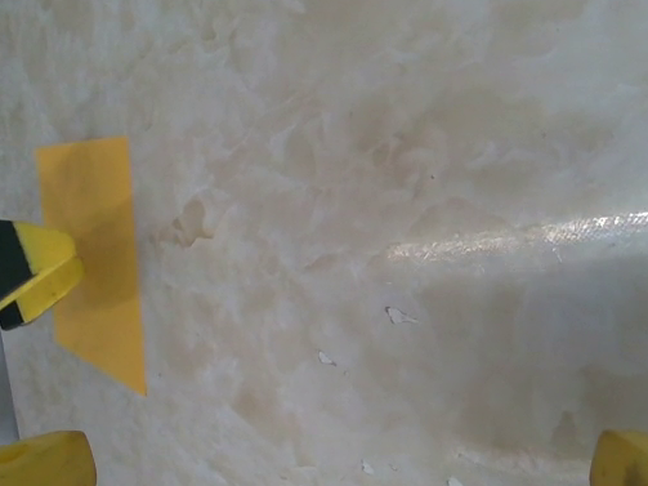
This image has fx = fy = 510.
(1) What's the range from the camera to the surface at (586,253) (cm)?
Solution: Roughly 15.7cm.
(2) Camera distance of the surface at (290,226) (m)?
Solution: The depth is 0.253m.
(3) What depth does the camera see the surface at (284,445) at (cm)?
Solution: Roughly 27.4cm.
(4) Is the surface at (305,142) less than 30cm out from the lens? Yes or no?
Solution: Yes.
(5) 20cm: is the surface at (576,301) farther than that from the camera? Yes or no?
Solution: No.
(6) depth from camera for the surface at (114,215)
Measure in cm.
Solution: 39.3cm.
